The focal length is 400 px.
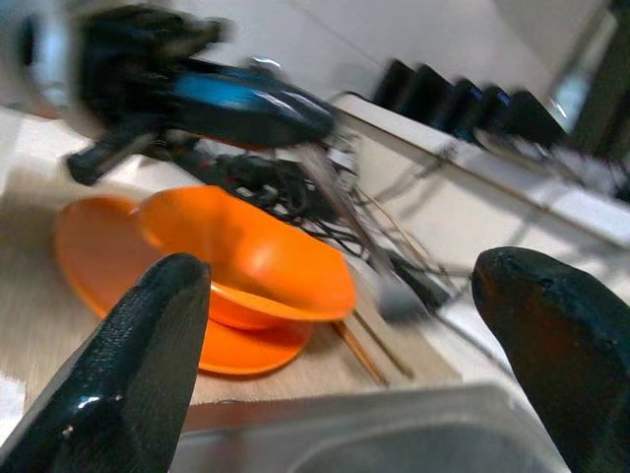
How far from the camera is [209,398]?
0.786 feet

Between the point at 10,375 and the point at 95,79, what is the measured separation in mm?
144

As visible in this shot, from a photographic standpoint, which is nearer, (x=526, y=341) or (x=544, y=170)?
(x=526, y=341)

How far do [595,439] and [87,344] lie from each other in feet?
0.273

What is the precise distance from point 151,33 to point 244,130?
5.1 cm

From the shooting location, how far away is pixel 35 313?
0.736 feet

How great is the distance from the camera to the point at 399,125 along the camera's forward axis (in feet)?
2.437

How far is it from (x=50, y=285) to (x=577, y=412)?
278mm

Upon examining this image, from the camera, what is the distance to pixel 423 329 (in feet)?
1.670

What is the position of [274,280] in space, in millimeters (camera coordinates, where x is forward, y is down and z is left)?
(373, 47, 38)

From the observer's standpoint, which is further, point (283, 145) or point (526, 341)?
point (283, 145)

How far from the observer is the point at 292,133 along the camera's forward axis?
157 mm

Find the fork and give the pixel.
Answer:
[345,212]

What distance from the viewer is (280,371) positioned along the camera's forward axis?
11.69 inches

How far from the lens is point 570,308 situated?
68mm

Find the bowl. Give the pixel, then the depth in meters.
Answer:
[256, 266], 0.379 meters

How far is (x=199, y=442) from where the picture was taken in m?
0.208

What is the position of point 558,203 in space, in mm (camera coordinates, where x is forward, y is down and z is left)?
(488, -34, -304)

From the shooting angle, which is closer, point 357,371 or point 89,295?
point 89,295
